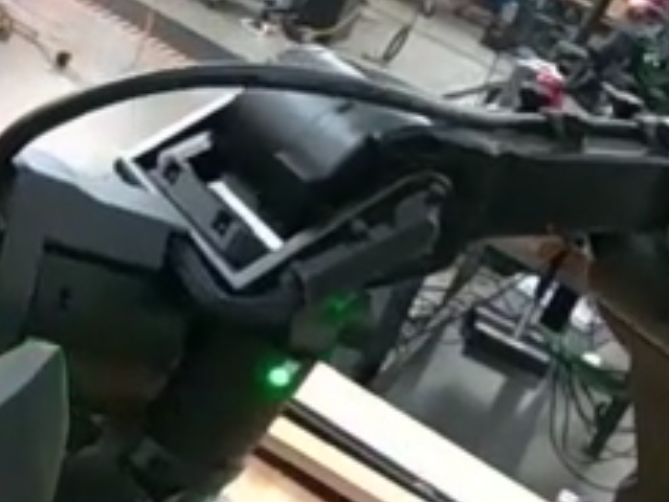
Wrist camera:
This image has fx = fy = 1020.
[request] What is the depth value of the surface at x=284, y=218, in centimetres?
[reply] 30.2
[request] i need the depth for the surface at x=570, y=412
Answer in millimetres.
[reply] 2795
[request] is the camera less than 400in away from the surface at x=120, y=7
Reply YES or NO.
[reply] YES
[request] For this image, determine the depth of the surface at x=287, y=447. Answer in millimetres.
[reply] 528
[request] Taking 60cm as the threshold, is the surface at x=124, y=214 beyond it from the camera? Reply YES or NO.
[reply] NO
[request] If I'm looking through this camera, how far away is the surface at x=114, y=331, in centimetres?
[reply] 27.8
